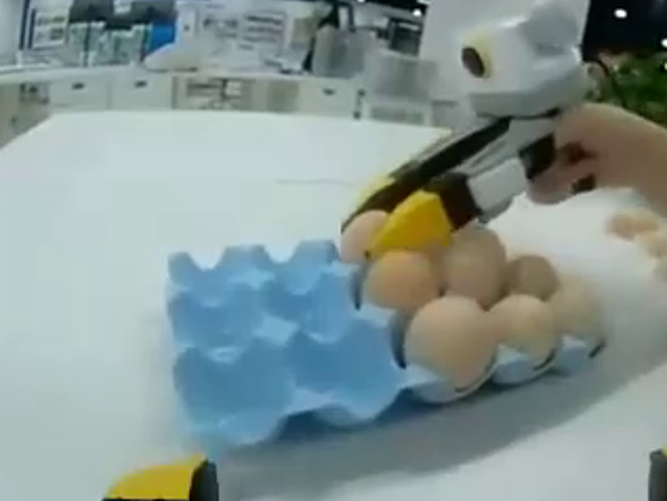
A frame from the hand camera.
Q: Give the 3D distance separating the egg tray at (261, 356) and pixel (634, 158).
A: Roughly 26.6 cm.
Q: Let me know the depth of the egg tray at (261, 356).
A: Somewhere near 18.5 cm.
Q: Is pixel (394, 175) nearer than 20 cm to the camera or not?
A: No.
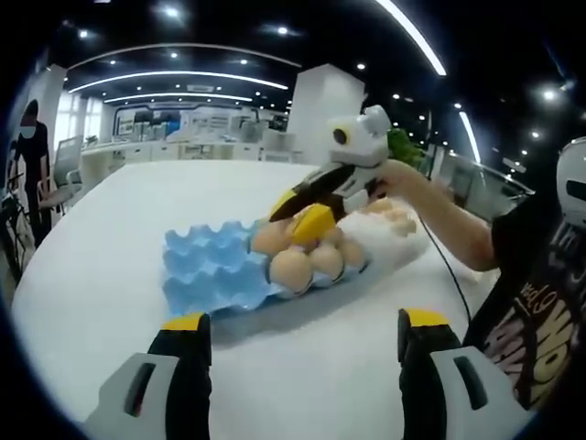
Q: Give the 3D distance separating the blue egg tray at (206, 270) and pixel (208, 350).
A: Roughly 9.2 cm.
Q: Let me know the depth of pixel (281, 60).
A: Somewhere near 307.3 cm.
Q: Is the white tray at (403, 252) nearer than 80 cm to the camera or not?
A: Yes.
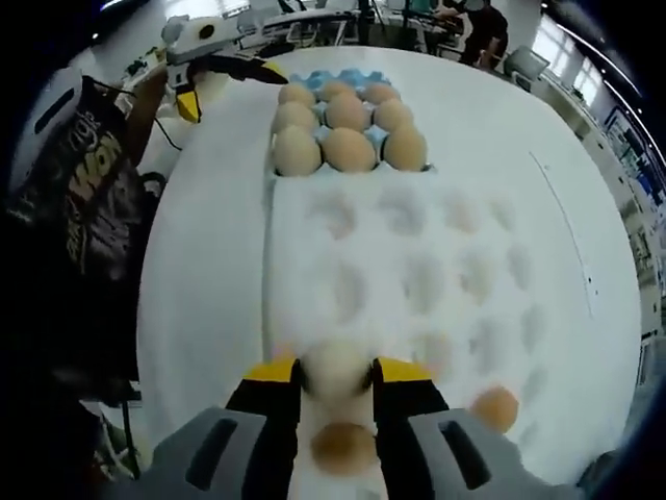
Q: Give the 3D distance separating pixel (242, 364) and pixel (171, 202).
A: Roughly 20.5 cm.
Q: Let me know the depth of pixel (354, 338).
A: Somewhere near 12.3 cm.
Q: Is the pale egg at (335, 367) nearer than 5 cm to the camera or not?
A: No.
